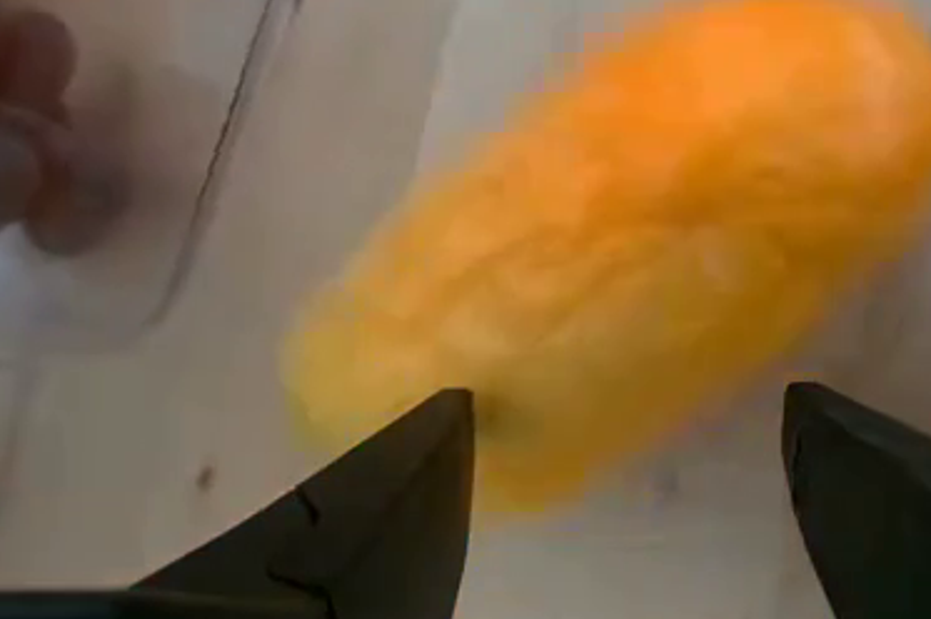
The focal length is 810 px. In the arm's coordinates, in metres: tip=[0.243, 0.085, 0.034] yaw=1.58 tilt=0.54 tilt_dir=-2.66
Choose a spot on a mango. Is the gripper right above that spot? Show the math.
Mango: pixel (625, 228)
Spot straight below the gripper: (635, 408)
Offset right in the image ≈ 0.000 m
Offset up in the image ≈ 0.025 m
Image right, in the arm's axes = (cos(yaw), sin(yaw)) = (cos(1.58), sin(1.58)) = (-0.009, 1.000)
Image up, in the arm's axes = (-sin(yaw), cos(yaw)) = (-1.000, -0.009)
Move = offset right * image right + offset up * image up = 0.000 * (-0.009, 1.000) + 0.025 * (-1.000, -0.009) = (-0.025, 0.000) m
New position = tip + move = (0.243, 0.085) + (-0.025, 0.000) = (0.218, 0.085) m
Length of the move = sqrt((-0.025)^2 + 0.000^2) = 0.025 m
Lined up (within 0.02 m)? 0.025 >= 0.02, so no
